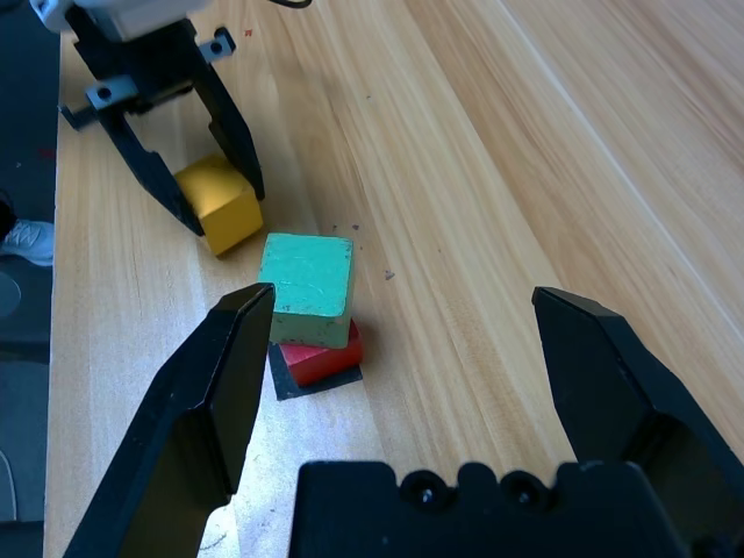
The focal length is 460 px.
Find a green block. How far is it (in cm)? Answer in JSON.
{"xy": [308, 270], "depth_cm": 21.5}
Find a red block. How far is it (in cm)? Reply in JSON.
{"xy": [310, 365], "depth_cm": 23.7}
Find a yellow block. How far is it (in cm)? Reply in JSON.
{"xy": [221, 197], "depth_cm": 28.0}
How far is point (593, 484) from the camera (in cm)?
6.0
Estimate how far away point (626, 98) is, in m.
0.373
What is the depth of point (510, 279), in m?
0.291
